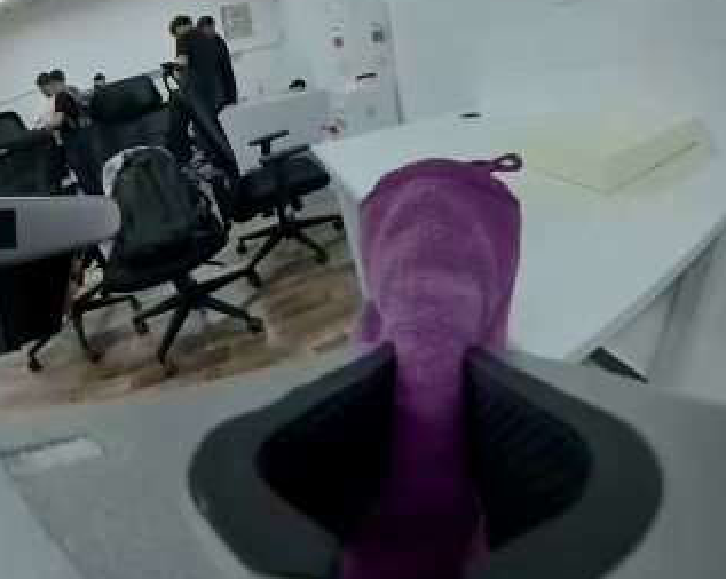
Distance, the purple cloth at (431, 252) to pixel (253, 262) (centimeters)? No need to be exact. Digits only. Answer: 196
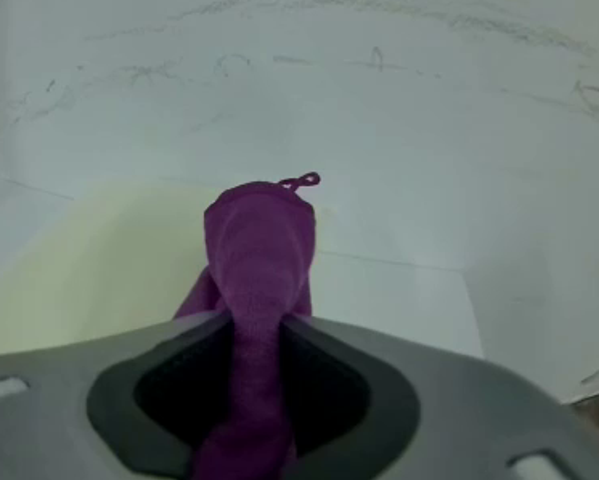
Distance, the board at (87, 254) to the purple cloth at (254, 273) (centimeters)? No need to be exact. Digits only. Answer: 24
